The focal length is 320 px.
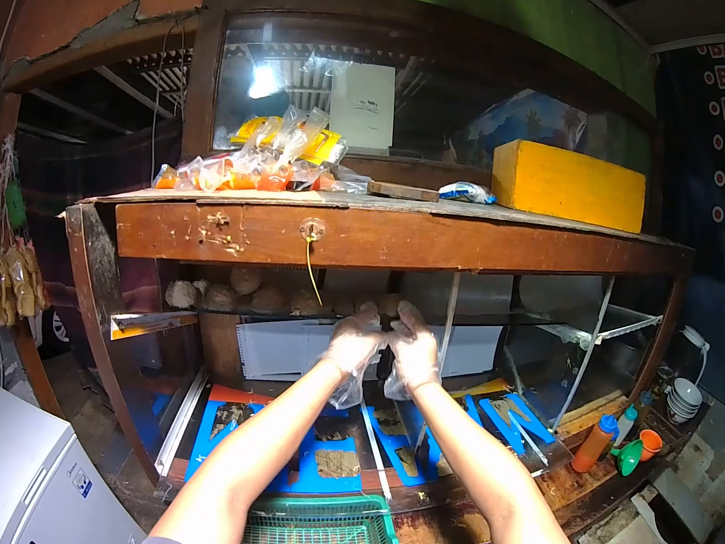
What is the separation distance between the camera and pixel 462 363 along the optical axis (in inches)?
34.58

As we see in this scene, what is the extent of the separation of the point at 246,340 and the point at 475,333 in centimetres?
63.6

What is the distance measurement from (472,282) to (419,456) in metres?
0.485

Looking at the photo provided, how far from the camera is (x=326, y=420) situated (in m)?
0.670

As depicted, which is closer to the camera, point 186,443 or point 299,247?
point 299,247

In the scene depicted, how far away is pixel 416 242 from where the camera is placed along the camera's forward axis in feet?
1.181

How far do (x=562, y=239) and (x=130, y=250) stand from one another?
58.7 centimetres

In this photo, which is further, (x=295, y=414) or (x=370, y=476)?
(x=370, y=476)

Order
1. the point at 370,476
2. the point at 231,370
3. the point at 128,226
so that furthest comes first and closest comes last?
the point at 231,370 > the point at 370,476 > the point at 128,226

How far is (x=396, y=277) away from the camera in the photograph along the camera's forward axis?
0.757 metres

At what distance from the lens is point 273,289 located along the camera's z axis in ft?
1.989

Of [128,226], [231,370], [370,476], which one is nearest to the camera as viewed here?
[128,226]

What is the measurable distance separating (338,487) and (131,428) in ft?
1.229

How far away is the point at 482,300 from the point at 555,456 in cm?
47.9

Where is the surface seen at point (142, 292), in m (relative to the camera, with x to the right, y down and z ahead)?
(-0.605, 0.064, 0.712)

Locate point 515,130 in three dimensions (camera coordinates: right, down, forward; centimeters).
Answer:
(130.7, -115.3, 221.5)

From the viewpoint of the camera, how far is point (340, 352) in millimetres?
441

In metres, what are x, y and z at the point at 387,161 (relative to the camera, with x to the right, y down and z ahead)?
(0.061, -0.256, 0.698)

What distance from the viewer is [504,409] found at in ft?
2.366

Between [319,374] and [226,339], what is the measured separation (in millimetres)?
429

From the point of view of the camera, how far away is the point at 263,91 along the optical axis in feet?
5.639

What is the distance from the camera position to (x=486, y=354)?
88.0cm

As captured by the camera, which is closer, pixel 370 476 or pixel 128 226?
pixel 128 226
